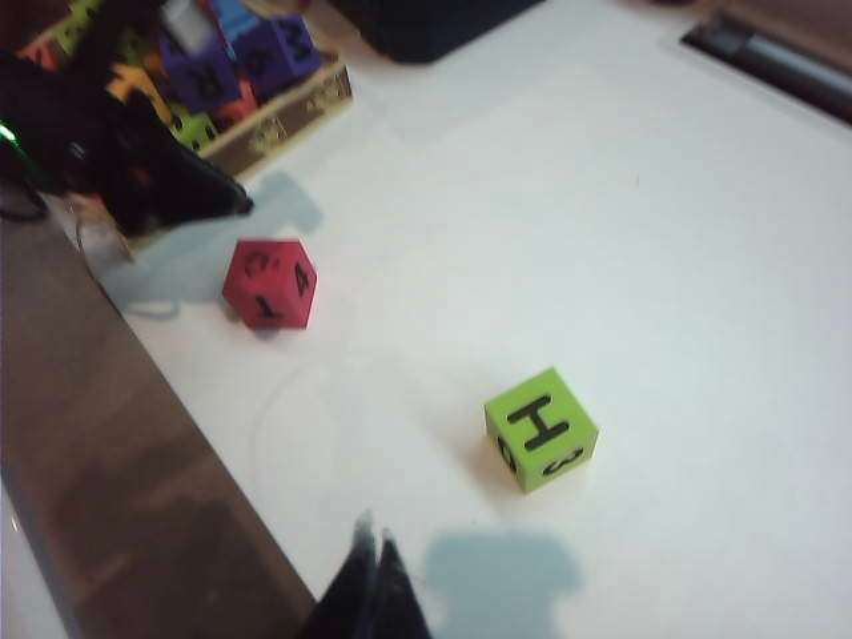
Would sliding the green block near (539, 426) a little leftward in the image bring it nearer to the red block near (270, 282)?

yes

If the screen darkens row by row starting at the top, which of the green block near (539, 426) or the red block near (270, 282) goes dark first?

the red block

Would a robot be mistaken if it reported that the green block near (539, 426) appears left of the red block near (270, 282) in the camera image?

yes

